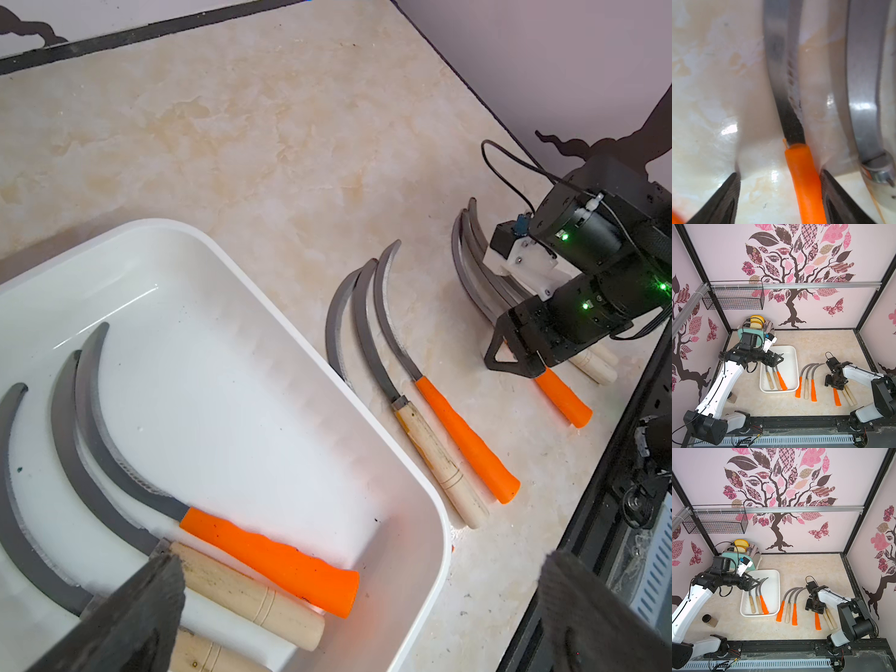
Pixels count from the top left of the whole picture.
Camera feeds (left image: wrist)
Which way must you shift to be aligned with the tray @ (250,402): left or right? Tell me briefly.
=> From what I can see, left.
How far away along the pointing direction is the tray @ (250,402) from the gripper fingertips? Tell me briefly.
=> 242 mm ahead.
